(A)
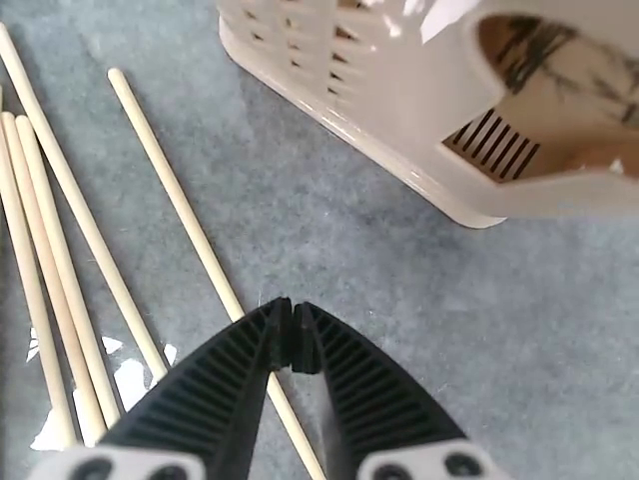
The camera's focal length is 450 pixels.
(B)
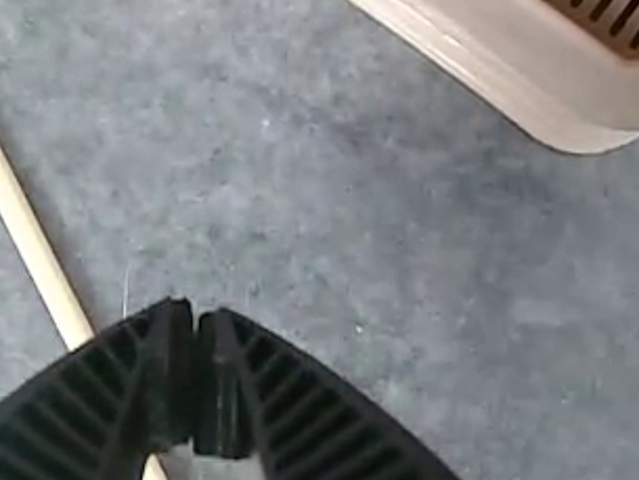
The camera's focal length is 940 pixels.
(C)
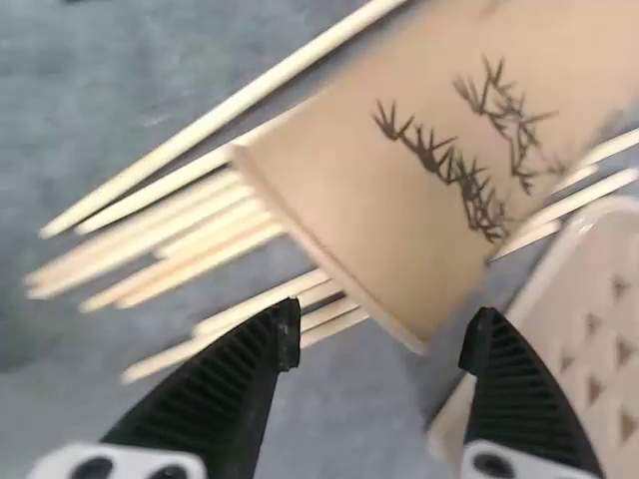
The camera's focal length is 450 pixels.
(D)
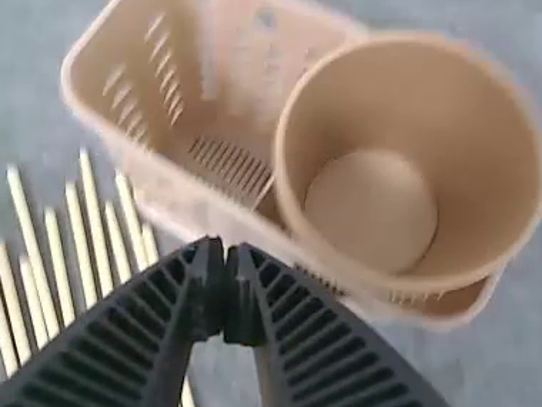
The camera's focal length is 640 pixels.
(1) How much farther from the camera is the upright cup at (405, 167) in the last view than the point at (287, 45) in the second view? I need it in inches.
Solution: 2.6
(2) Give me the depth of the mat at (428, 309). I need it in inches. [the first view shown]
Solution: 7.5
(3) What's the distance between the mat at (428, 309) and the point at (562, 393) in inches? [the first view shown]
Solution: 2.7
